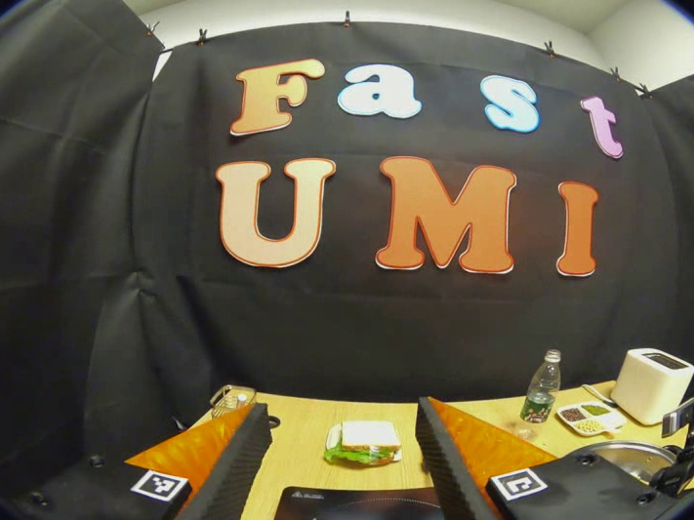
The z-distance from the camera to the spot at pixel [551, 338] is 693 millimeters.
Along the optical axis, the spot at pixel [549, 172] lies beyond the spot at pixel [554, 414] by 133 millimeters.
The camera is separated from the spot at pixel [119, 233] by 662 millimeters.
